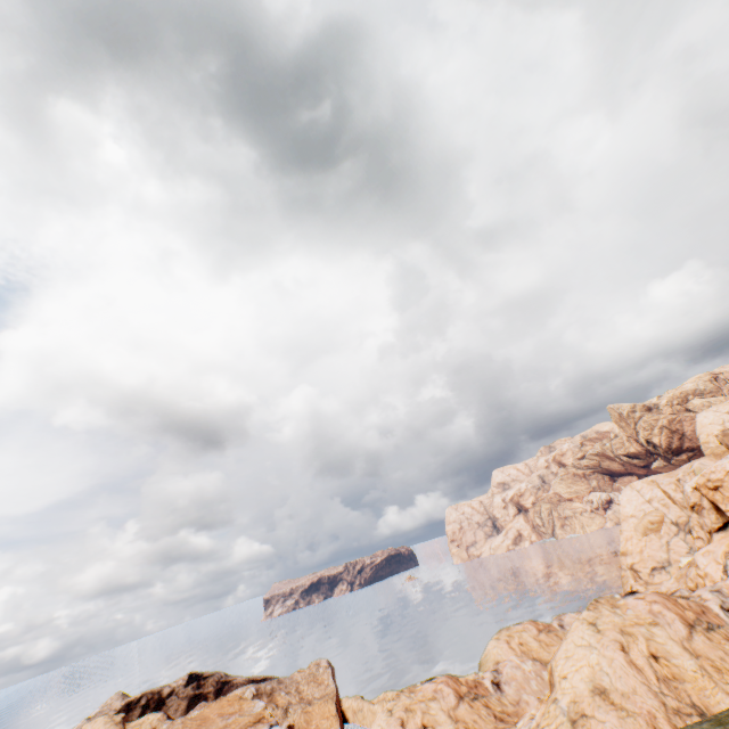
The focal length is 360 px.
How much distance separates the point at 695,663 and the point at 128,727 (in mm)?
87750

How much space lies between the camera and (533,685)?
29.1 metres

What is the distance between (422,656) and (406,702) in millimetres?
61922

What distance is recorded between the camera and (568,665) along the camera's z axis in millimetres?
22875

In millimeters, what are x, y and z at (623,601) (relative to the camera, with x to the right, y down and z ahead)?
(17907, 16411, 25188)

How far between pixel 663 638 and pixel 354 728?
2198 inches

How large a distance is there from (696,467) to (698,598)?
50664 mm

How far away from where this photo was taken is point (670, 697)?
19.3 metres

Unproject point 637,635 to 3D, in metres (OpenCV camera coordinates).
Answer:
(16.65, 16.51, 22.25)

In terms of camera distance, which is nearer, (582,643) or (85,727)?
(582,643)

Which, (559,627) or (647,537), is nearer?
(559,627)

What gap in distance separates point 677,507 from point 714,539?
14.8m

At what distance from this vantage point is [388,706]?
28078mm

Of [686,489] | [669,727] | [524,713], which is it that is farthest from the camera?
[686,489]

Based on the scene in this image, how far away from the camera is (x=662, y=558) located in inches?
2623

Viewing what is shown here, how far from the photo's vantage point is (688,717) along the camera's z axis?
1842cm

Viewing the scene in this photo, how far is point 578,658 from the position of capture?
22797 mm

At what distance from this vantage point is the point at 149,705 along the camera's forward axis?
75000 millimetres

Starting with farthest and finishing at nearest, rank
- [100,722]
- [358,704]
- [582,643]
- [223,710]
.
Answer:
1. [100,722]
2. [358,704]
3. [223,710]
4. [582,643]

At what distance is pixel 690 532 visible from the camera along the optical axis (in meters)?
57.8

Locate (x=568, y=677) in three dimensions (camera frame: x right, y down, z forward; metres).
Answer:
(12.46, 19.06, 22.22)

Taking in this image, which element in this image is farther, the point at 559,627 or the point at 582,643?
the point at 559,627

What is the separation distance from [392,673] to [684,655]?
6970 cm
